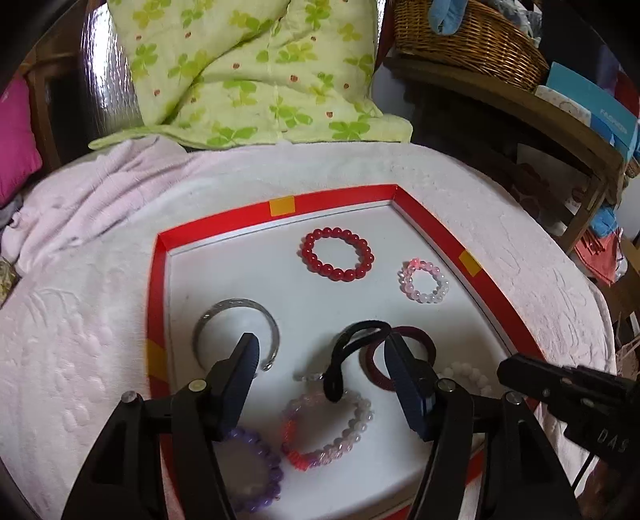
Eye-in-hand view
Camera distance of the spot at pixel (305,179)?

13.0 in.

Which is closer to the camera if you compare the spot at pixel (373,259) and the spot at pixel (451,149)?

The spot at pixel (373,259).

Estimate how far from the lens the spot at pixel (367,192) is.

10.3 in.

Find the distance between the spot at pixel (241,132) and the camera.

17.5 in.

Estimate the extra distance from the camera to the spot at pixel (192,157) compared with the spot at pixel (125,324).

8.1 in.

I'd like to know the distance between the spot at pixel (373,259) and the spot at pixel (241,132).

17.0 in.

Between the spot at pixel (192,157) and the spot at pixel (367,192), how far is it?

12.9 in.

